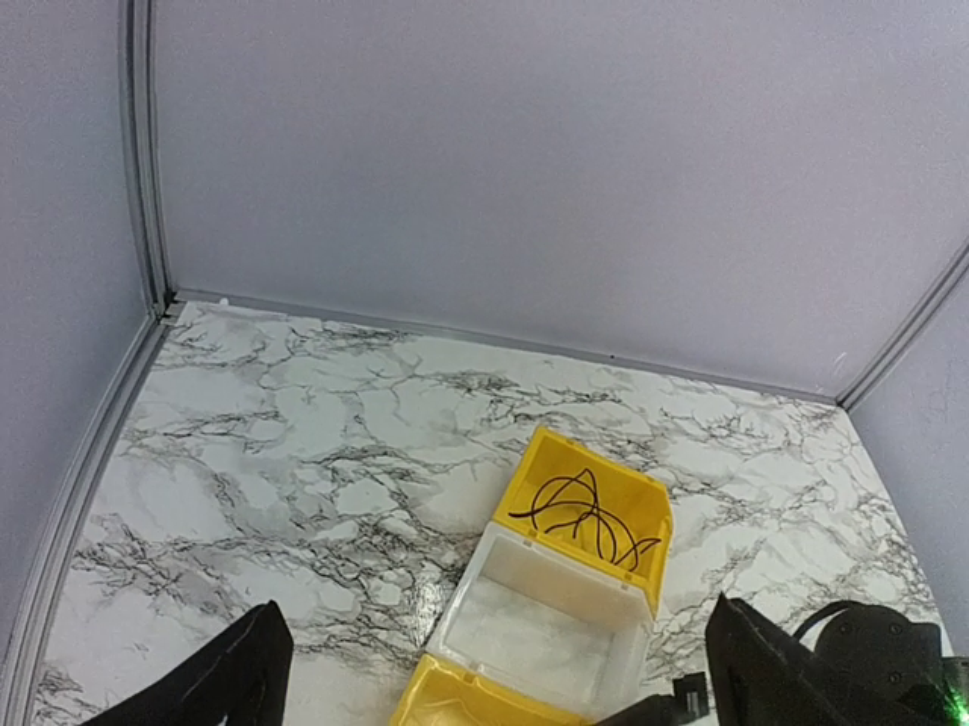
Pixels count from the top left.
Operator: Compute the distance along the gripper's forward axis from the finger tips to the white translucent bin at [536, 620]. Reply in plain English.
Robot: Around 227 mm forward.
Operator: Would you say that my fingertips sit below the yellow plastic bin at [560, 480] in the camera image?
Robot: Yes.
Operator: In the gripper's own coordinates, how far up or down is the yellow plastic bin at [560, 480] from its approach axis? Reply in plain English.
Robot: The gripper's vertical error to the yellow plastic bin at [560, 480], expressed in its own frame, is 204 mm down.
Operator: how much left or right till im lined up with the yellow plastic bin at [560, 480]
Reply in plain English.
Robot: Should be 62 mm to the right.
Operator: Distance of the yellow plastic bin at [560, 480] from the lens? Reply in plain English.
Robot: The yellow plastic bin at [560, 480] sits about 476 mm away.
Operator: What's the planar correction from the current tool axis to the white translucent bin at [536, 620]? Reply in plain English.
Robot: The alignment correction needed for the white translucent bin at [536, 620] in gripper coordinates is 36 mm to the right and 288 mm down.
